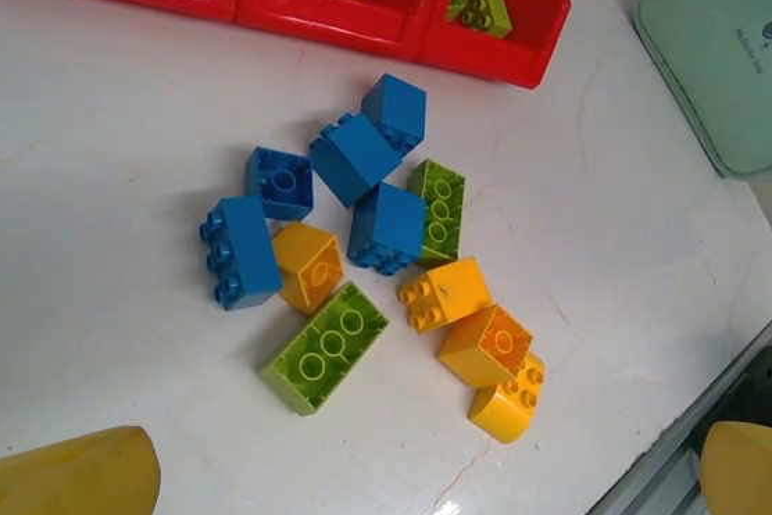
Laterally, the blue brick located at 233,231 lies away from the gripper tips by eighty-eight millimetres to the left.
Along the camera's viewing axis, the blue brick located at 233,231 is two hundred fifty-two millimetres out.
The distance separating the lime green brick located at 488,15 from the fingertips is four hundred millimetres.
